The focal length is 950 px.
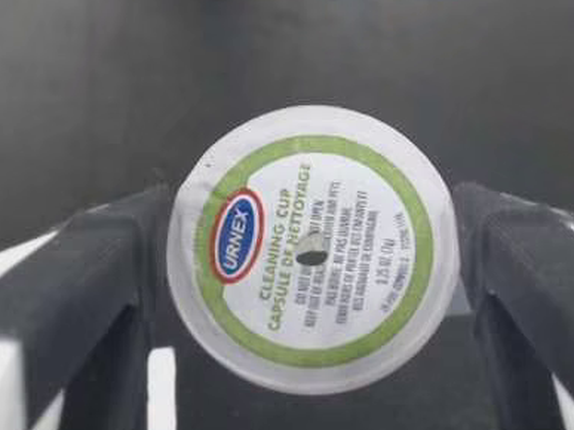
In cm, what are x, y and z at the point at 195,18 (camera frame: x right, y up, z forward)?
(-3.9, 8.5, 40.5)

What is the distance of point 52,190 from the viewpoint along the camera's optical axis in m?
0.363

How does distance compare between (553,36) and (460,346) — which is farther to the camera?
(553,36)

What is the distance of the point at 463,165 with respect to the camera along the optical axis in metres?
0.361

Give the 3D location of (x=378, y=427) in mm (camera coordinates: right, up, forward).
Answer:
(30, -69, 311)

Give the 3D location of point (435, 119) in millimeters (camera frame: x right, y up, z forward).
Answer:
(59, 38, 373)

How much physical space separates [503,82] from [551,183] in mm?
50

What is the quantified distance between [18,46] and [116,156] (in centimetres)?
7.4

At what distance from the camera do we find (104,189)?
14.27 inches

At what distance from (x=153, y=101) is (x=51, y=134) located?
0.138 feet

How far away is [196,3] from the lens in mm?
409

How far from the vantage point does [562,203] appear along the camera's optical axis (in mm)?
351

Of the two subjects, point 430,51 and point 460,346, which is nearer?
point 460,346

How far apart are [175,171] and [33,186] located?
5.4 cm

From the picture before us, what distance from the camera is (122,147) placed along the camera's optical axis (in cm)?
37.2

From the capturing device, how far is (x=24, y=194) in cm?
36.2

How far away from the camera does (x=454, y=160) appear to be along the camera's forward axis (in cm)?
36.2

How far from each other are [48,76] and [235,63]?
77mm

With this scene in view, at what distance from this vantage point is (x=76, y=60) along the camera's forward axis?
39.5 centimetres

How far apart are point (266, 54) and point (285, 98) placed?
25 mm
